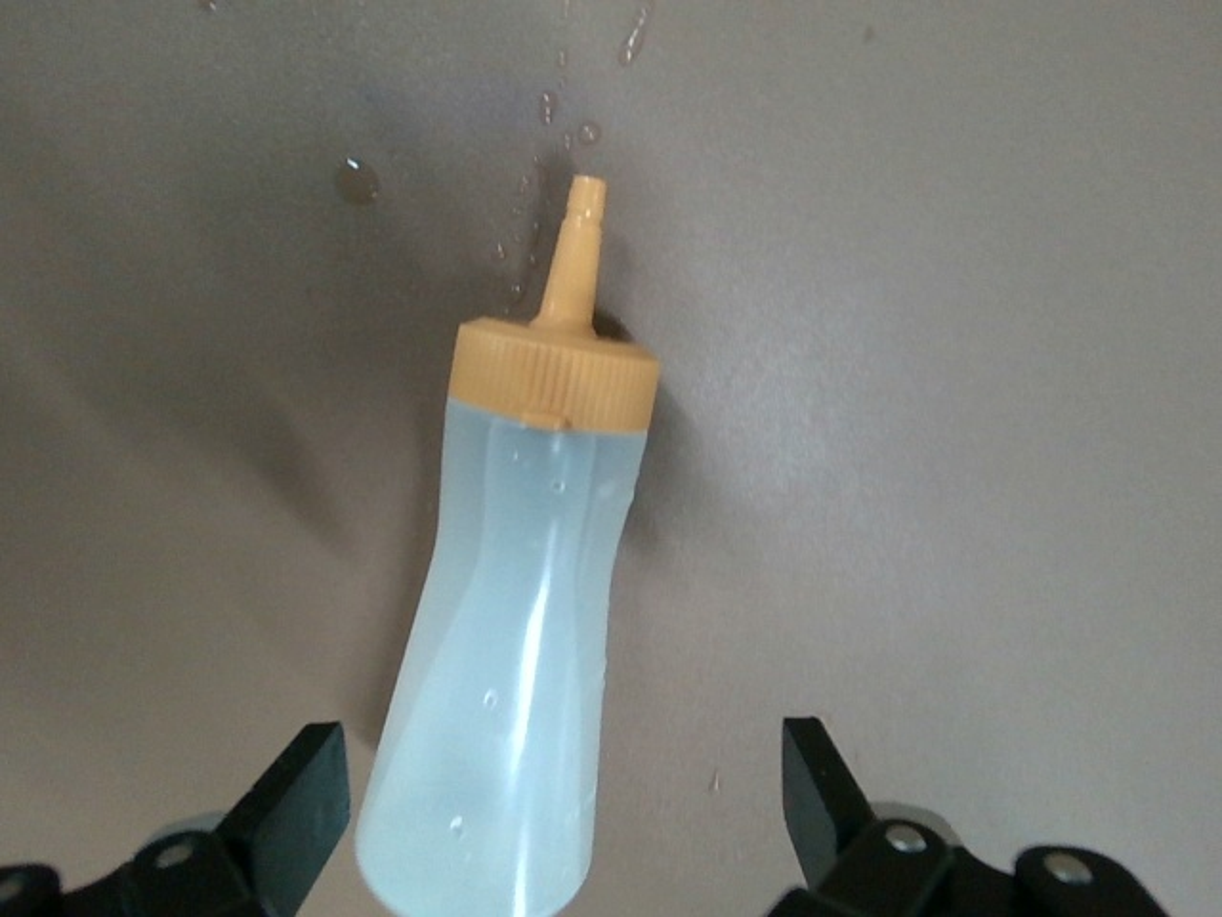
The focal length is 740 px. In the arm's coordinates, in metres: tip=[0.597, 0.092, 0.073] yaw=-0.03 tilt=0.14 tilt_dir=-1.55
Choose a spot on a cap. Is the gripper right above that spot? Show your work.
Cap: pixel (545, 373)
Going straight down, the gripper lands at: (570, 677)
Error right in the picture ≈ -0.004 m
Error up in the picture ≈ 0.077 m
Picture right, in the arm's axes = (cos(yaw), sin(yaw)) = (cos(-0.03), sin(-0.03)) = (1.000, -0.030)
Picture up, in the arm's axes = (-sin(yaw), cos(yaw)) = (0.030, 1.000)
Move = error right × picture right + error up × picture up = -0.004 × (1.000, -0.030) + 0.077 × (0.030, 1.000) = (-0.002, 0.077) m
Goal = tip + move = (0.597, 0.092) + (-0.002, 0.077) = (0.595, 0.169) m
Distance to move = √((-0.002)² + 0.077²) = 0.077 m
Lined up (within 0.02 m)? 0.077 ≥ 0.02, so no
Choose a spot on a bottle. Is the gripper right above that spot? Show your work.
Bottle: pixel (478, 816)
Going straight down, the gripper lands at: (570, 677)
Error right in the picture ≈ -0.023 m
Error up in the picture ≈ -0.031 m
Picture right, in the arm's axes = (cos(yaw), sin(yaw)) = (cos(-0.03), sin(-0.03)) = (1.000, -0.030)
Picture up, in the arm's axes = (-sin(yaw), cos(yaw)) = (0.030, 1.000)
Move = error right × picture right + error up × picture up = -0.023 × (1.000, -0.030) + (-0.031) × (0.030, 1.000) = (-0.024, -0.030) m
Goal = tip + move = (0.597, 0.092) + (-0.024, -0.030) = (0.573, 0.062) m
Distance to move = √((-0.024)² + (-0.030)²) = 0.038 m
Lined up (within 0.02 m)? 0.038 ≥ 0.02, so no
